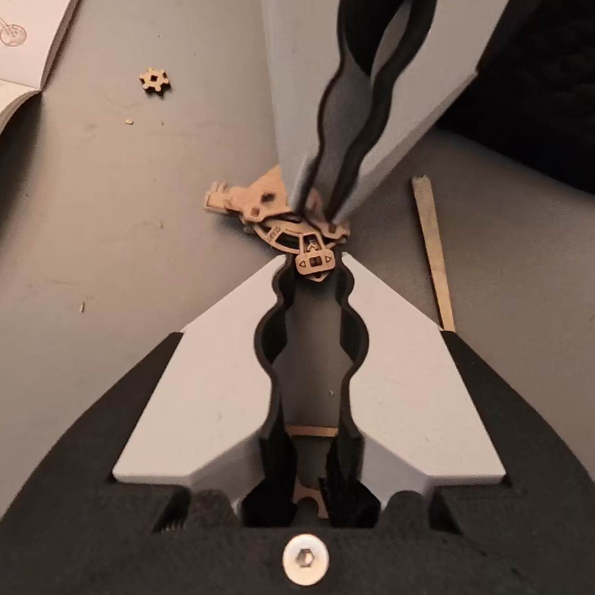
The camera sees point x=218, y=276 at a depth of 6 in.
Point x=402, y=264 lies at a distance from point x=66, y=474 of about 5 in.
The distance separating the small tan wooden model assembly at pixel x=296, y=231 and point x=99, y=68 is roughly 4 in.
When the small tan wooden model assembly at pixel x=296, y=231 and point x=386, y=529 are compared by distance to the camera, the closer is point x=386, y=529.
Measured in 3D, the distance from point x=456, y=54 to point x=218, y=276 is 4 in.
